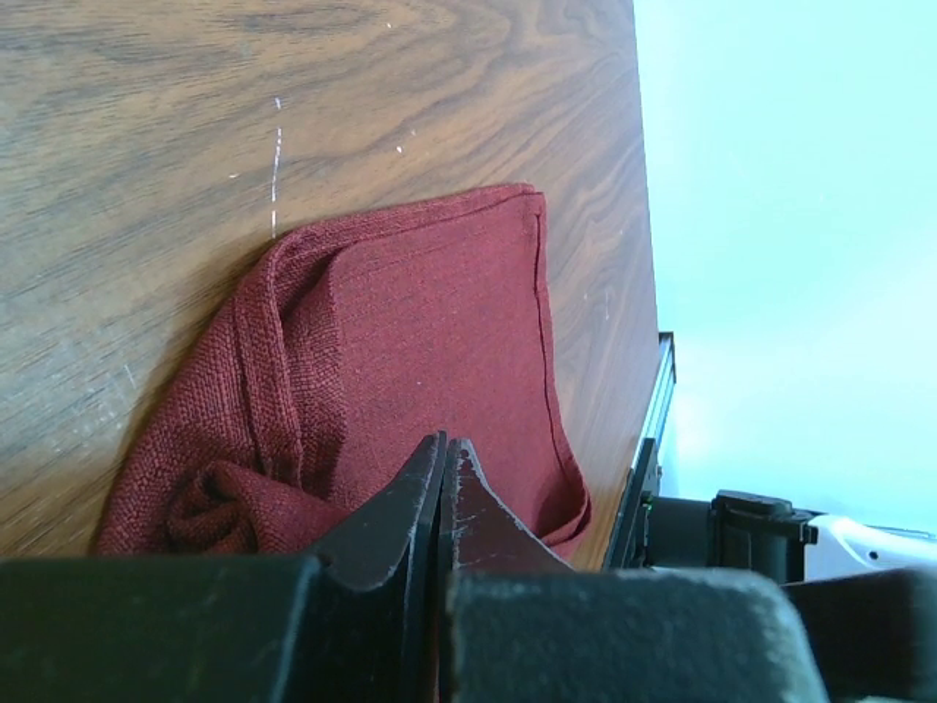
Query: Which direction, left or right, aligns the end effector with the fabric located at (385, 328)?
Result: Left
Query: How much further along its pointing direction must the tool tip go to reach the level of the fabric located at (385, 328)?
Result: ~0.043 m
